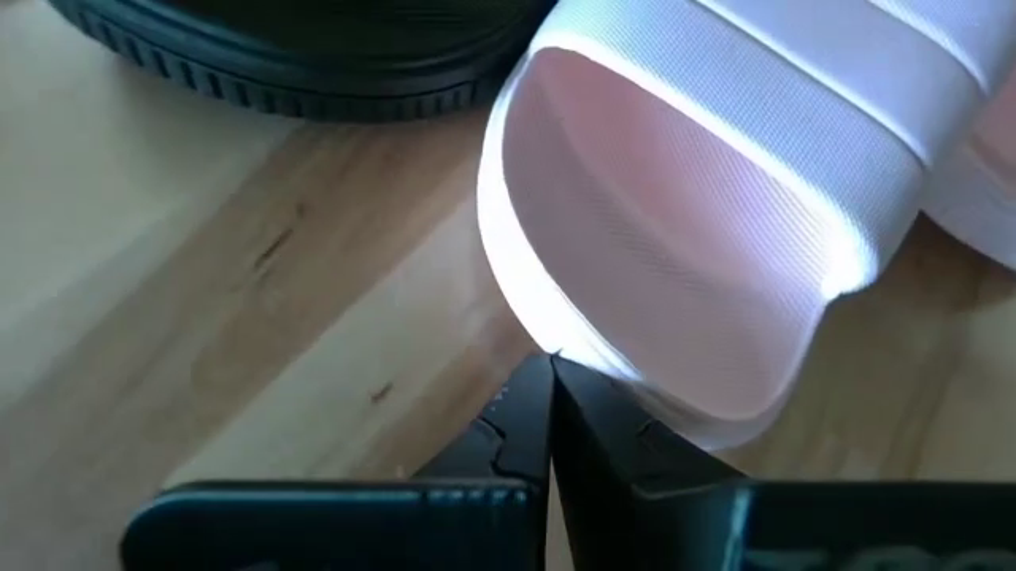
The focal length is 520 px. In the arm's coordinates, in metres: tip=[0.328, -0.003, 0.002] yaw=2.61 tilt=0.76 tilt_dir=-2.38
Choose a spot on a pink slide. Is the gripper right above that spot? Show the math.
Pink slide: at (699, 240)
Where the gripper would land: (538, 391)
Offset right in the image ≈ 0.032 m
Offset up in the image ≈ 0.033 m
Image right, in the arm's axes = (cos(yaw), sin(yaw)) = (cos(2.61), sin(2.61)) = (-0.862, 0.507)
Image up, in the arm's axes = (-sin(yaw), cos(yaw)) = (-0.507, -0.862)
Move = offset right × image right + offset up × image up = 0.032 × (-0.862, 0.507) + 0.033 × (-0.507, -0.862) = (-0.044, -0.012) m
New position = tip + move = (0.328, -0.003) + (-0.044, -0.012) = (0.284, -0.015) m
Length of the move = √((-0.044)² + (-0.012)²) = 0.046 m
Lined up (within 0.02 m)? 0.046 ≥ 0.02, so no
